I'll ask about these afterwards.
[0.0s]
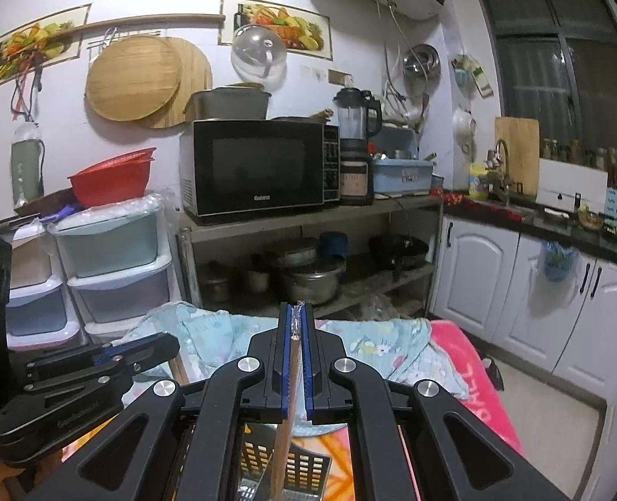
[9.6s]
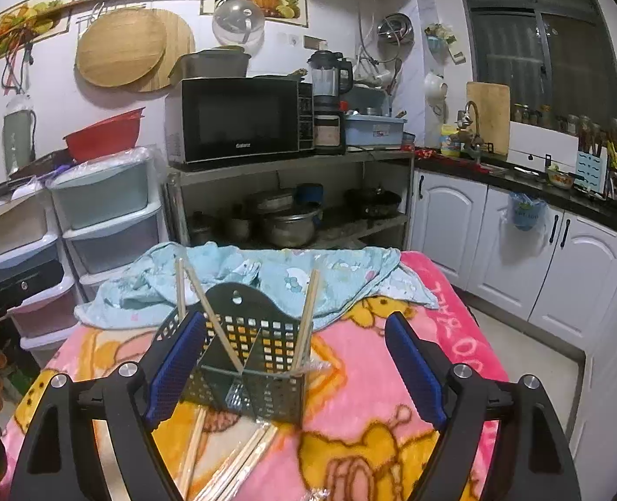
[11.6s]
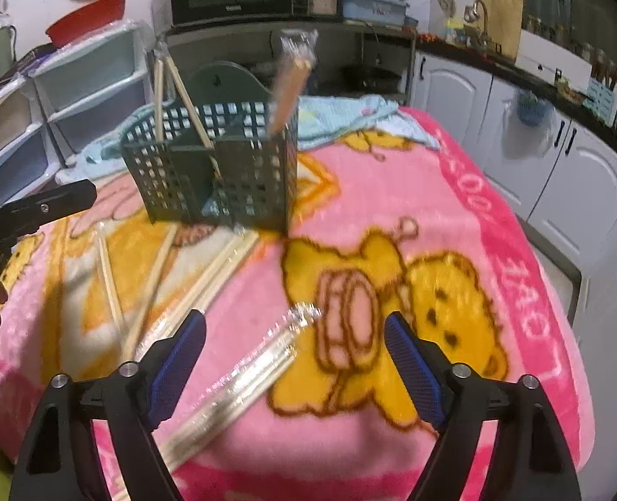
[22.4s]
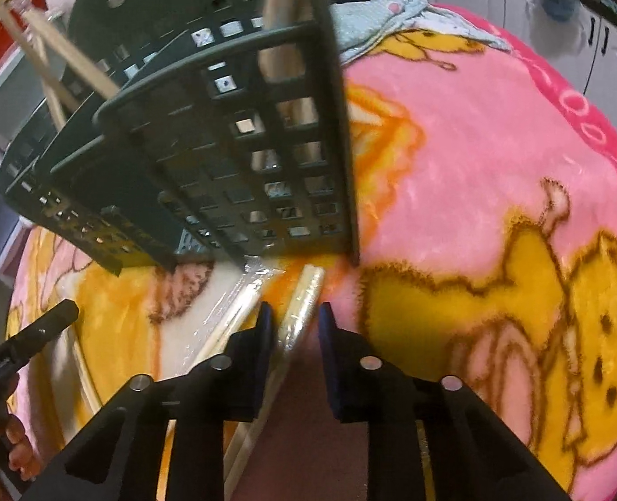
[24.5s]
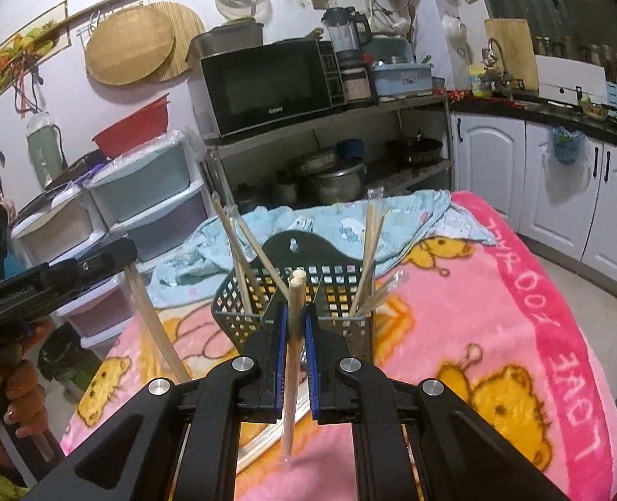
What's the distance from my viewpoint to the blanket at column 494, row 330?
28.3 centimeters

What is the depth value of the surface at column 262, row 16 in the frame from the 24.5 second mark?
86.8 centimeters

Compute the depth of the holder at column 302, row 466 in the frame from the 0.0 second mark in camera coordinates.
21.9 centimeters

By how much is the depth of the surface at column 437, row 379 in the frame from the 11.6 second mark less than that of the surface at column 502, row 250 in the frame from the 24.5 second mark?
33.4 centimeters

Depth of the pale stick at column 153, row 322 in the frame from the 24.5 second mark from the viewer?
16.6 centimeters

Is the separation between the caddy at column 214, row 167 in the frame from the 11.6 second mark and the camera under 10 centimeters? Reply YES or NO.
NO

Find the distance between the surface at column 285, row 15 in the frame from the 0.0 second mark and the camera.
92.1 centimeters

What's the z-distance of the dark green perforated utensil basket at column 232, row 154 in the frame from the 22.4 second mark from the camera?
7.1 centimeters

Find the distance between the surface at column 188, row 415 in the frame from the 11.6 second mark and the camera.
15.1 centimeters

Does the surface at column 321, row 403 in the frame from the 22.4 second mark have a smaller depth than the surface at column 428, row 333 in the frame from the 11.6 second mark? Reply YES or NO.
YES

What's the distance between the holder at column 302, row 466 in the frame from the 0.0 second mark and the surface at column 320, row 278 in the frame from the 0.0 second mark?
72.0 centimeters

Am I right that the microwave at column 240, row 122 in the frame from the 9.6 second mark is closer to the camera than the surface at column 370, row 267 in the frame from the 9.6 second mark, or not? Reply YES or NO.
NO

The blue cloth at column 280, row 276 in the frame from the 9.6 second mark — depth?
54.2 centimeters

